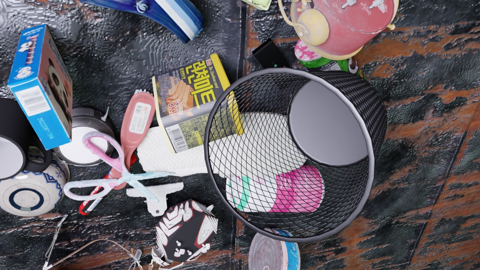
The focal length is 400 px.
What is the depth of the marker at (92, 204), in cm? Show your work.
Edge pixels: (134, 153), (80, 214)
Physical span across the view ≈ 13.5 cm
Span in pixels = √((134 - 80)² + (214 - 153)²) = 81 px
Depth = focal length · physical span / span in pixels = 400 · 13.5 / 81 = 66.7 cm
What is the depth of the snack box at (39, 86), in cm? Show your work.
Edge pixels: (21, 32), (70, 141)
Physical span across the view ≈ 14.2 cm
Span in pixels = √((70 - 21)² + (141 - 32)²) = 120 px
Depth = focal length · physical span / span in pixels = 400 · 14.2 / 120 = 47.3 cm
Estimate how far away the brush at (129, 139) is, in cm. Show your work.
Edge pixels: (147, 91), (116, 178)
Physical span across the view ≈ 14.2 cm
Span in pixels = √((147 - 116)² + (178 - 91)²) = 92 px
Depth = focal length · physical span / span in pixels = 400 · 14.2 / 92 = 61.7 cm
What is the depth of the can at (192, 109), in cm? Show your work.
Edge pixels: (175, 70), (202, 144)
Physical span across the view ≈ 11.1 cm
Span in pixels = √((202 - 175)² + (144 - 70)²) = 79 px
Depth = focal length · physical span / span in pixels = 400 · 11.1 / 79 = 56.2 cm
